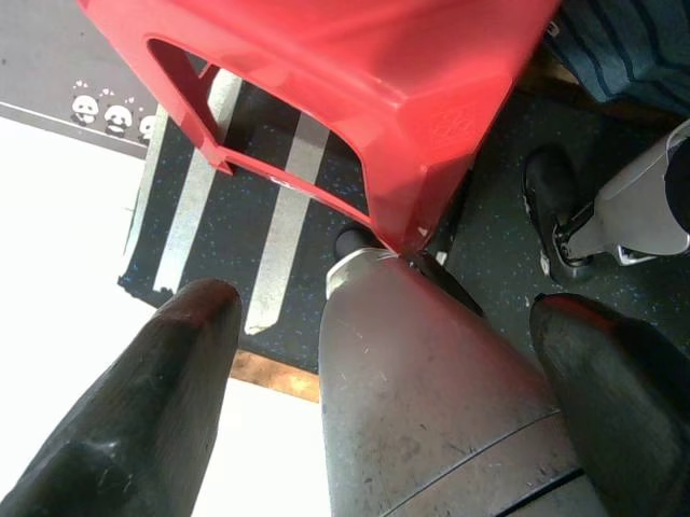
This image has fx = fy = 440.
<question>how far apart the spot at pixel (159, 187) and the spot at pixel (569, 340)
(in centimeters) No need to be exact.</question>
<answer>66 cm</answer>
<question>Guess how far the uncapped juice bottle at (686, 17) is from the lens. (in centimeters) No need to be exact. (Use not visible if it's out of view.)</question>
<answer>not visible</answer>
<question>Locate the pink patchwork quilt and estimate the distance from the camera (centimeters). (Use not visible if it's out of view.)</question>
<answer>not visible</answer>
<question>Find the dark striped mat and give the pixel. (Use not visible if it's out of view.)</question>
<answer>(260, 214)</answer>
